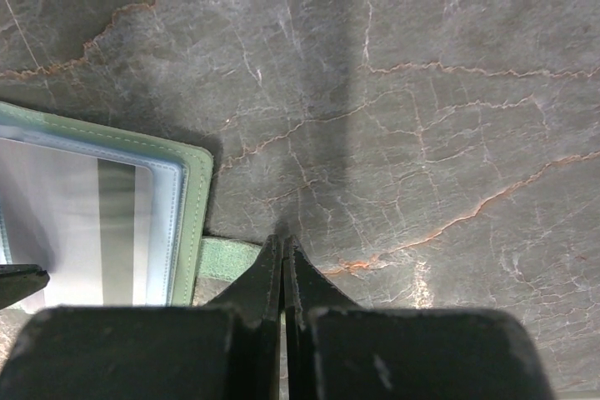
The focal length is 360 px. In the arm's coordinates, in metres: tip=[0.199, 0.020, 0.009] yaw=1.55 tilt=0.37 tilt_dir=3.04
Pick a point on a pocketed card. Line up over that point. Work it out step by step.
Pocketed card: at (74, 196)
Spot straight below the gripper: (283, 233)
Offset right in the image ≈ -0.079 m
Offset up in the image ≈ 0.023 m
Image right, in the arm's axes = (cos(yaw), sin(yaw)) = (cos(1.55), sin(1.55)) = (0.021, 1.000)
Image up, in the arm's axes = (-sin(yaw), cos(yaw)) = (-1.000, 0.021)
Move = offset right · image right + offset up · image up = -0.079 · (0.021, 1.000) + 0.023 · (-1.000, 0.021) = (-0.025, -0.079) m
Goal = tip + move = (0.199, 0.020) + (-0.025, -0.079) = (0.174, -0.059) m
Distance to move = √((-0.025)² + (-0.079)²) = 0.083 m
Lined up before moving (within 0.02 m)? 0.083 ≥ 0.02, so no
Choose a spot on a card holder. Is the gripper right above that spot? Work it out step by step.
Card holder: at (25, 154)
Spot straight below the gripper: (283, 233)
Offset right in the image ≈ -0.092 m
Offset up in the image ≈ 0.040 m
Image right, in the arm's axes = (cos(yaw), sin(yaw)) = (cos(1.55), sin(1.55)) = (0.021, 1.000)
Image up, in the arm's axes = (-sin(yaw), cos(yaw)) = (-1.000, 0.021)
Move = offset right · image right + offset up · image up = -0.092 · (0.021, 1.000) + 0.040 · (-1.000, 0.021) = (-0.042, -0.091) m
Goal = tip + move = (0.199, 0.020) + (-0.042, -0.091) = (0.157, -0.071) m
Distance to move = √((-0.042)² + (-0.091)²) = 0.100 m
Lined up (within 0.02 m)? 0.100 ≥ 0.02, so no
